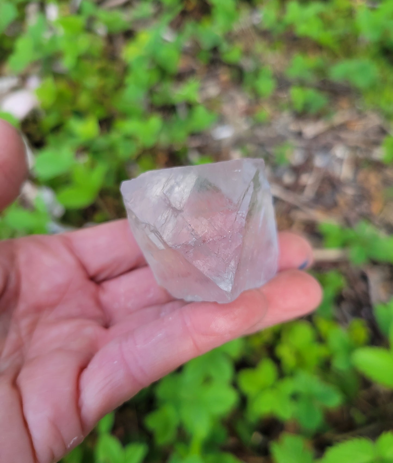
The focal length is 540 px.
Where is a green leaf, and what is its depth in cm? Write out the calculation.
Location: (356, 72)
Edge pixels: (330, 70), (377, 75)
Apparent size = sqrt((377 - 330)**2 + (75 - 70)**2) = 47 px
Physical size ~ 4.0 cm
Depth = focal length * physical size / apparent size = 540 * 4.0 / 47 = 46.0 cm
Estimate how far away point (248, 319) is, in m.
0.275
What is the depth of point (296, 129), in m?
0.470
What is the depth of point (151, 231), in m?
0.282
